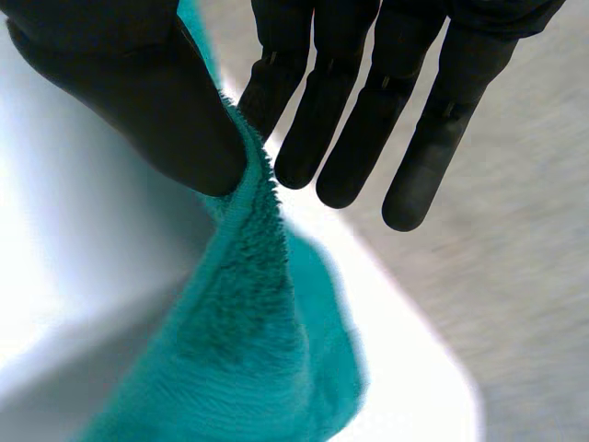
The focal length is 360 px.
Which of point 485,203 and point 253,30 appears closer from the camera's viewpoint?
point 485,203

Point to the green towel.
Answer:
[240, 342]

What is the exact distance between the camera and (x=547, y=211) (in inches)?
20.93

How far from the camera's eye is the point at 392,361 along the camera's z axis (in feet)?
1.569

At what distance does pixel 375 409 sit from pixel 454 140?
1.199 feet

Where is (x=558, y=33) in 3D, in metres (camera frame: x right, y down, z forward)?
(0.361, -0.250, 0.487)

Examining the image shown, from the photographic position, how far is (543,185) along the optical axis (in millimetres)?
527

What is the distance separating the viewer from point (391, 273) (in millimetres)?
658

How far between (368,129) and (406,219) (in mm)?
36

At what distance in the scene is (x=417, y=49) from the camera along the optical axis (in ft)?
0.382

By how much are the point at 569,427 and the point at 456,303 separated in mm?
250

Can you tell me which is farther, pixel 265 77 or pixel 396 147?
pixel 396 147

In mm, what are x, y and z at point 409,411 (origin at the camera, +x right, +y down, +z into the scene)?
(142, 233, 434)

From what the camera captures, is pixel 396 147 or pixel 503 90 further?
pixel 396 147

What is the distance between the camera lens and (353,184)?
133 mm

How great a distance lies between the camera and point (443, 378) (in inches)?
21.76

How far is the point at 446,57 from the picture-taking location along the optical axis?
10.6 centimetres
